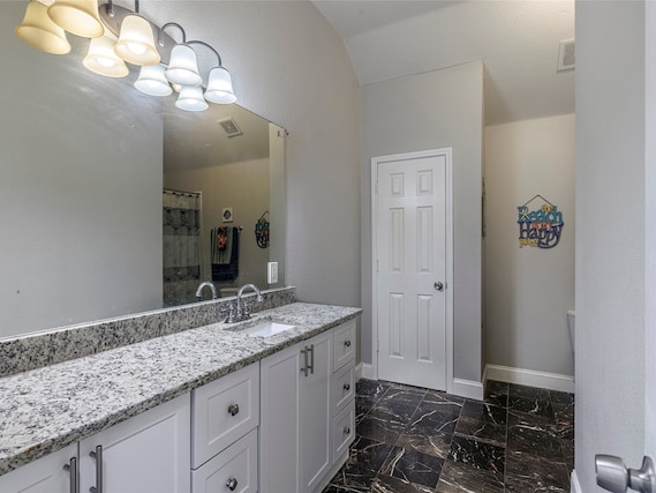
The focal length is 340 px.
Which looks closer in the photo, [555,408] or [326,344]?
[326,344]

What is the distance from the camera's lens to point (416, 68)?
3.11 metres

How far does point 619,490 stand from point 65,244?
5.20 feet

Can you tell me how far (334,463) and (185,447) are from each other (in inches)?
45.8

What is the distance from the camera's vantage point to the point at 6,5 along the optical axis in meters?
1.05

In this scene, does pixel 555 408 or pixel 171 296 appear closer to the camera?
pixel 171 296

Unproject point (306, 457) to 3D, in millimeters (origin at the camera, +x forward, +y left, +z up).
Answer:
(1616, 104, -998)

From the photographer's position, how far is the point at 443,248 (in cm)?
305

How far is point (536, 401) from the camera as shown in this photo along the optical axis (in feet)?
9.50

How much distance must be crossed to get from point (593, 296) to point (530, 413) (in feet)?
6.18

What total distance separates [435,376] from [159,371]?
2638 millimetres

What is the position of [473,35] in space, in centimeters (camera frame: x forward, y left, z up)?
(279, -118, 172)

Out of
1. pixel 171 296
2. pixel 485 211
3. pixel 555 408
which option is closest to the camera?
pixel 171 296

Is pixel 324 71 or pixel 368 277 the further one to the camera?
pixel 368 277

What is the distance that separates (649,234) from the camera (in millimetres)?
513

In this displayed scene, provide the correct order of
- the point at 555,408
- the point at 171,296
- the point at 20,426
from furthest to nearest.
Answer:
the point at 555,408 → the point at 171,296 → the point at 20,426

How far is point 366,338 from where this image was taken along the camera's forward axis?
11.2 ft

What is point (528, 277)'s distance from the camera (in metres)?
3.29

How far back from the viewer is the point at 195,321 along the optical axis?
1649 millimetres

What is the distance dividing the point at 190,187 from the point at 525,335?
324 cm

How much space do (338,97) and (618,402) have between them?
2.84 meters

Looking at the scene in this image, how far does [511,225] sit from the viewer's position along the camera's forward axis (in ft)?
11.0

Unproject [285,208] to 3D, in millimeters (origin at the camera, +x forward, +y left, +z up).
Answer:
(2369, 297, 265)
